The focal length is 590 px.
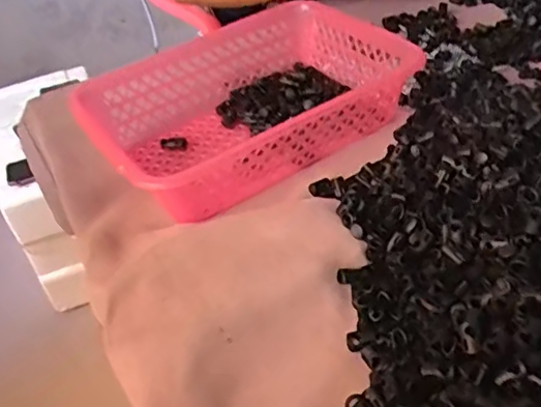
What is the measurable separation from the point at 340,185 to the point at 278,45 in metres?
0.253

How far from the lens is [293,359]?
40.1 centimetres

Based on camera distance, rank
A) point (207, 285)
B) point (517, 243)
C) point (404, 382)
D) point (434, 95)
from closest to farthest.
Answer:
point (404, 382) → point (517, 243) → point (207, 285) → point (434, 95)

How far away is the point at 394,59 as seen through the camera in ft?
1.924

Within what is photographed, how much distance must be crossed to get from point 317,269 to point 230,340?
0.278 feet

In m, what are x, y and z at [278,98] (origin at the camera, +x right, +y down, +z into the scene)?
(0.009, -0.113, 0.637)

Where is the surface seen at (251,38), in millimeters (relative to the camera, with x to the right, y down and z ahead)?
(-21, -184, 661)

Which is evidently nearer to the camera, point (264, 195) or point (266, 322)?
point (266, 322)

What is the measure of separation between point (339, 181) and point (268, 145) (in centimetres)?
7.1

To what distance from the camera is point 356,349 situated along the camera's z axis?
40.3 cm

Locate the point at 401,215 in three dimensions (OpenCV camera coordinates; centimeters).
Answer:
(10.4, 1.0, 46.6)

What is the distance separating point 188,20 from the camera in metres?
1.152

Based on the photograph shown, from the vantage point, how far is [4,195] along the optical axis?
91.9cm

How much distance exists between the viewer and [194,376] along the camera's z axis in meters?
0.399

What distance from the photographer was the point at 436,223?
17.46 inches

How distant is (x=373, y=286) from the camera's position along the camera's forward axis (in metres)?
0.426

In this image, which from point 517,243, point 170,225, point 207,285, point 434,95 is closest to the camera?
point 517,243

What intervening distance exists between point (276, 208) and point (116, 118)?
20.1cm

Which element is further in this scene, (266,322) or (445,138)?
(445,138)

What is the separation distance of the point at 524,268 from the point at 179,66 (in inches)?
16.08

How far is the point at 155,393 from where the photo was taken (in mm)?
397

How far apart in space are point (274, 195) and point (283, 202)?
0.022 metres

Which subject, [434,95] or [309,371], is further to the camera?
[434,95]
